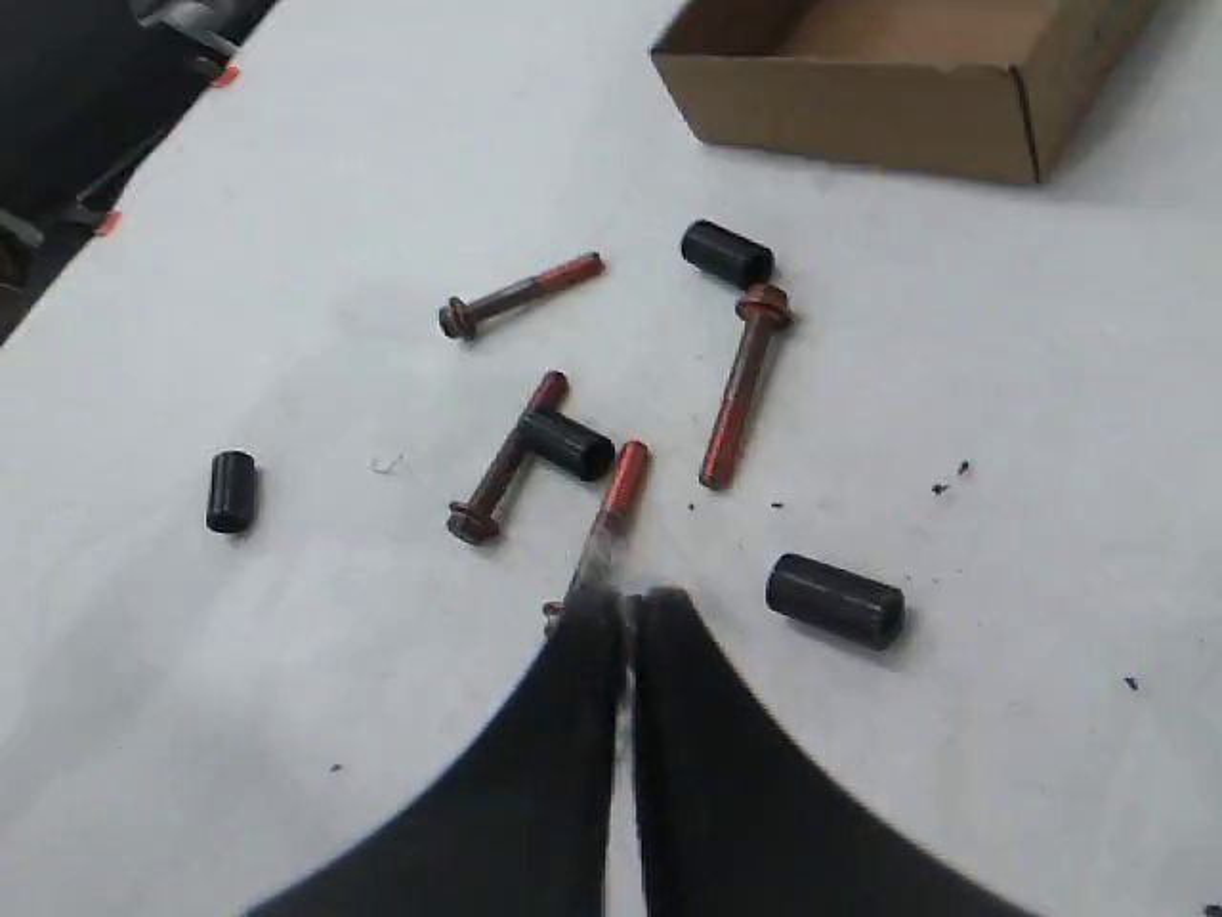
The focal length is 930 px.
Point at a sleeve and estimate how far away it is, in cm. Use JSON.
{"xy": [835, 602], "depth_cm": 25.8}
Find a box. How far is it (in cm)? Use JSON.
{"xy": [860, 98], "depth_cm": 32.6}
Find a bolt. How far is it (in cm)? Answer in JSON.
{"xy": [615, 488], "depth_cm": 32.3}
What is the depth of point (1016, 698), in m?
0.240
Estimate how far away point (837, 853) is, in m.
0.069
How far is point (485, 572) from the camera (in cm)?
33.9
